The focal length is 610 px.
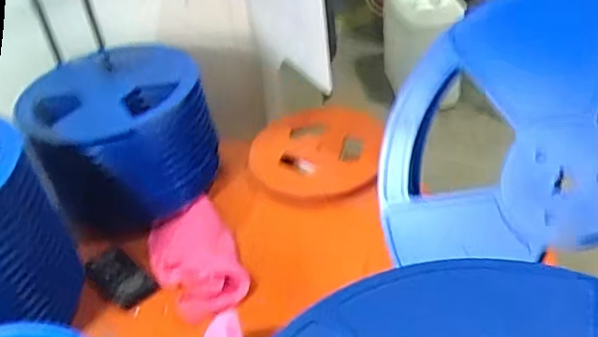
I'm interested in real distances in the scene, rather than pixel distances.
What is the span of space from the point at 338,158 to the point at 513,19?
0.641 m

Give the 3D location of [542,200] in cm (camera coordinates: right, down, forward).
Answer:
(18.7, 2.4, 46.6)

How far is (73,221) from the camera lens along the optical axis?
100.6 cm

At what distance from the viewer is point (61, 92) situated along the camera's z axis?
1101 millimetres

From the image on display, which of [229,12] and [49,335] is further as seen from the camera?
[229,12]

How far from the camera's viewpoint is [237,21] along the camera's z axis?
133.7 centimetres

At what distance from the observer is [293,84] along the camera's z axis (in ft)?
4.729

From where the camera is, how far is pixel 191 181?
1.098m

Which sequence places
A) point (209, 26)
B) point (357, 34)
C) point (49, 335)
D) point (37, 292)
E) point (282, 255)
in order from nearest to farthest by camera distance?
1. point (49, 335)
2. point (37, 292)
3. point (282, 255)
4. point (209, 26)
5. point (357, 34)

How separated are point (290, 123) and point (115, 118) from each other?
0.366 meters

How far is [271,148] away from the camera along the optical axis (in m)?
1.133

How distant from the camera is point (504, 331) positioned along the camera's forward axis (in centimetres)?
31.7

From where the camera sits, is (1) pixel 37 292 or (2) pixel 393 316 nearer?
(2) pixel 393 316

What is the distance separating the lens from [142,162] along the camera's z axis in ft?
3.385

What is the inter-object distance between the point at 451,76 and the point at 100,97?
2.371 feet

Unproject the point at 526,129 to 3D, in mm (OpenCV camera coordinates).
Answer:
(183, -31, 486)

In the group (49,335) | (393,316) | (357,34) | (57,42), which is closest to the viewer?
(393,316)

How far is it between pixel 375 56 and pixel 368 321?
207.0 centimetres

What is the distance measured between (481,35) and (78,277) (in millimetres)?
724

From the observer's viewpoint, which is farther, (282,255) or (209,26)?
(209,26)

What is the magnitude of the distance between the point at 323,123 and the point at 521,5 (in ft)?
2.311

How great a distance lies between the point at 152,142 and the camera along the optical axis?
3.380 feet

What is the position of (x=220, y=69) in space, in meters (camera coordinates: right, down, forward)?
(-0.198, -0.249, 1.524)
